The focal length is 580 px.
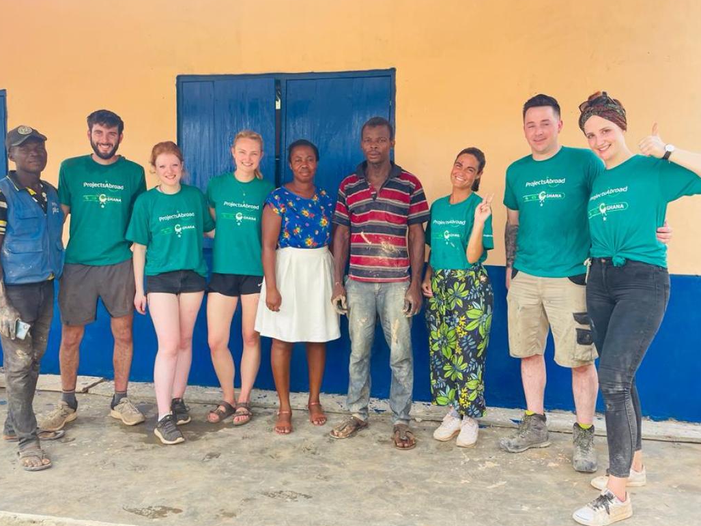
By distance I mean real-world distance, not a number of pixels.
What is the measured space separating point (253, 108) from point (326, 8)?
901 mm

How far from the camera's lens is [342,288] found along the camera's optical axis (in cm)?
368

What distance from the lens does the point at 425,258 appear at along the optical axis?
4.00 m

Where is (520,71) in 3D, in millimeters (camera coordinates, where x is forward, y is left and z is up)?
(3962, -1161, 1305)

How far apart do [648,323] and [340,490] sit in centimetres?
171

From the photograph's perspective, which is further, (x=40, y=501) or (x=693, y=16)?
(x=693, y=16)

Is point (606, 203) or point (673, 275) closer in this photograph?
point (606, 203)

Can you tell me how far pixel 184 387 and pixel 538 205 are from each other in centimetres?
258

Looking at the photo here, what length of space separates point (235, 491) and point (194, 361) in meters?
1.81

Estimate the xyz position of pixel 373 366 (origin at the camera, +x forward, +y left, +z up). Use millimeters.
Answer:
(4350, -168, -768)

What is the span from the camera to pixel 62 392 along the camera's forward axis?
13.6 feet

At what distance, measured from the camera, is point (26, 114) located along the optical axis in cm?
481

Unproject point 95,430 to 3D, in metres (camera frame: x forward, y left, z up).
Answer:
(3.80, 1.66, -1.09)

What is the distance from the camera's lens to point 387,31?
413 centimetres

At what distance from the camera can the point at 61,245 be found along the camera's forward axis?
3.62 m

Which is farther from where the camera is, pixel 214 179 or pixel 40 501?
pixel 214 179

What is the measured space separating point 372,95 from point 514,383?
230cm

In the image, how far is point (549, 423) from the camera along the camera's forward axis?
12.8ft

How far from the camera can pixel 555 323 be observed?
3.30 meters

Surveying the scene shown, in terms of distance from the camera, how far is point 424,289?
3.71 metres

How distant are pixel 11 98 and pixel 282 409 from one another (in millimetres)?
3460
